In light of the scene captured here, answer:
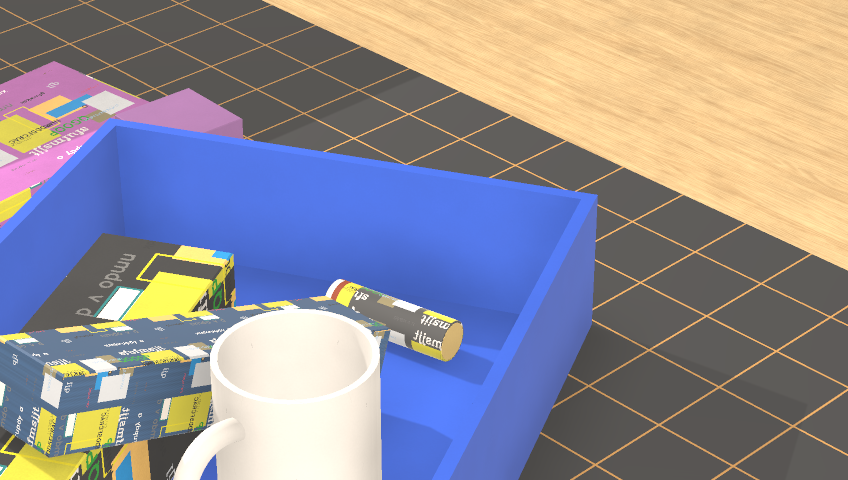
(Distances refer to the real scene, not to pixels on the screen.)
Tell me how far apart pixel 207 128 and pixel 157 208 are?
5.9cm

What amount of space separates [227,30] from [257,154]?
31.0 cm

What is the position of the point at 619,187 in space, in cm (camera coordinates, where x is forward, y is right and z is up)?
(116.5, 11.0, 2.9)

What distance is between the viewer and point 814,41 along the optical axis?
9.914 ft

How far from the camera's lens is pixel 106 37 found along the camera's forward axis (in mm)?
1335

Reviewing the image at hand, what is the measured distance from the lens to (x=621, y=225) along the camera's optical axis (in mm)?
1129

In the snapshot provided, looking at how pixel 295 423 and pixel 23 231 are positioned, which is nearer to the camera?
pixel 295 423

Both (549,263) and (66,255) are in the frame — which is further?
(66,255)

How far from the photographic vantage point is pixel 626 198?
115.5cm

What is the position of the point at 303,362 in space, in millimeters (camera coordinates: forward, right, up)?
(888, -51, -52)

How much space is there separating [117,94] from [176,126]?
0.298 feet

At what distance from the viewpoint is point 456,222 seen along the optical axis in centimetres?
103.3

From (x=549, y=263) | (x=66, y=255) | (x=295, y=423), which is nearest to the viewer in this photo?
(x=295, y=423)

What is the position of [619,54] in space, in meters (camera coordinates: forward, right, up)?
(2.986, 0.281, 0.266)

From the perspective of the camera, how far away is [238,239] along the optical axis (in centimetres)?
108.1

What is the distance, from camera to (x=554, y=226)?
1016mm

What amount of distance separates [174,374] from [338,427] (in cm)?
7.5

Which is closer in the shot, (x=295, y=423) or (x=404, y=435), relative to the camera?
(x=295, y=423)

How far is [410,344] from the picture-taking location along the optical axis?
1011 mm

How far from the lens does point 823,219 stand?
2.583m

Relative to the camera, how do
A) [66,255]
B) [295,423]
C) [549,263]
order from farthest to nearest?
[66,255] → [549,263] → [295,423]

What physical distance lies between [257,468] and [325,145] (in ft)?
1.307

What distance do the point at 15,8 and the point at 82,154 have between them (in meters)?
0.362
